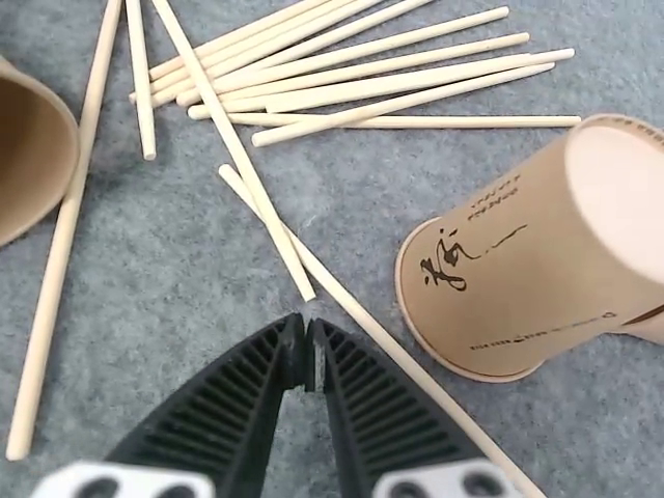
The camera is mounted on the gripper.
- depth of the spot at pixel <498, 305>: 145 millimetres
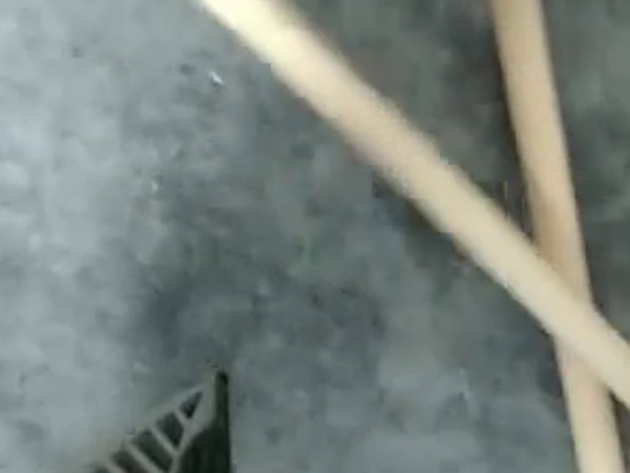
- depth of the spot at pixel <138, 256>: 112 millimetres
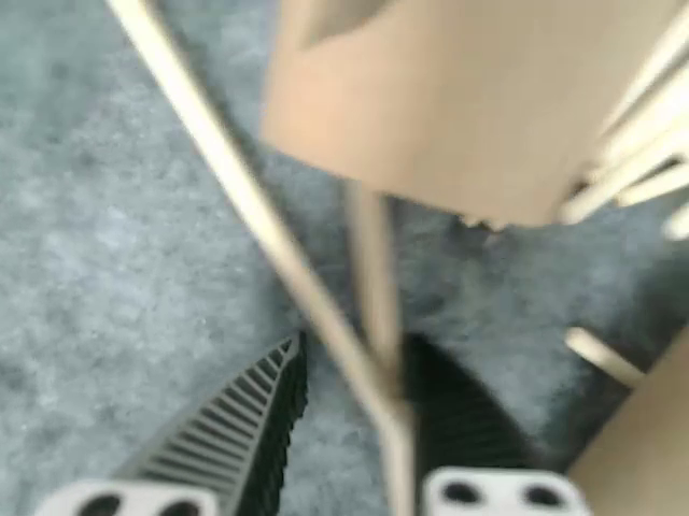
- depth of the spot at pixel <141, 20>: 88 millimetres
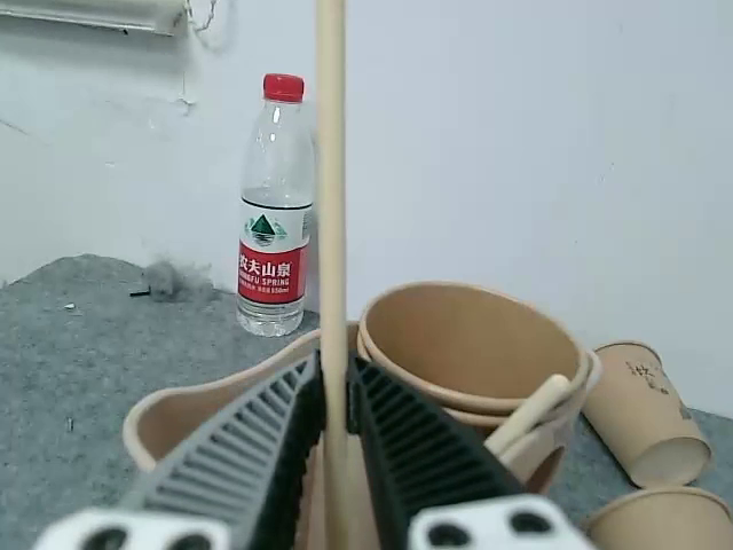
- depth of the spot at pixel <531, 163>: 433 millimetres
